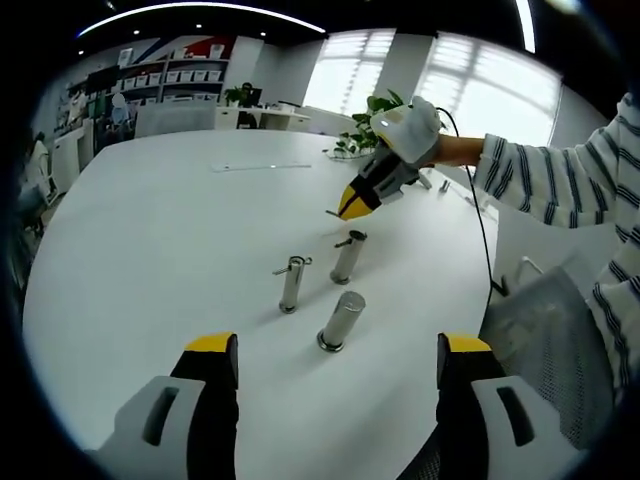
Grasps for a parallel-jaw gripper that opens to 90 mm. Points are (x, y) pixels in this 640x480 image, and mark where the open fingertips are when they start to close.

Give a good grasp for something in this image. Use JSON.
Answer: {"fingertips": [[318, 311], [361, 335]]}

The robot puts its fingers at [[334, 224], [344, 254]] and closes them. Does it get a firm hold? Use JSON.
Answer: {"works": false, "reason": "finger_hits_object"}

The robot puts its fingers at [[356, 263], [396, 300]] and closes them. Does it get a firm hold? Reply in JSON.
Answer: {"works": false, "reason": "finger_hits_object"}

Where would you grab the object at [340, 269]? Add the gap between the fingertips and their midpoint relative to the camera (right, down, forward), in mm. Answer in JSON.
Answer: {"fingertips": [[337, 241], [358, 273]], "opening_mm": 54, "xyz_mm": [15, 13, 239]}

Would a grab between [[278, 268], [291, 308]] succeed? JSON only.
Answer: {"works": true}

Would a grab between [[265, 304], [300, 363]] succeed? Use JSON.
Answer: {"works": false, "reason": "misses"}

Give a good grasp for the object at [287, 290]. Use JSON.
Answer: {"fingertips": [[278, 264], [306, 309]]}

